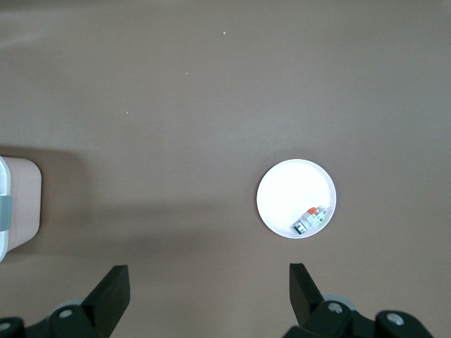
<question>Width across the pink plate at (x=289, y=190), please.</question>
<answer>Around 186 mm across.</answer>
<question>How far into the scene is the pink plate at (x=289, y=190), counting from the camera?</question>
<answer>The camera is 639 mm from the pink plate at (x=289, y=190).</answer>
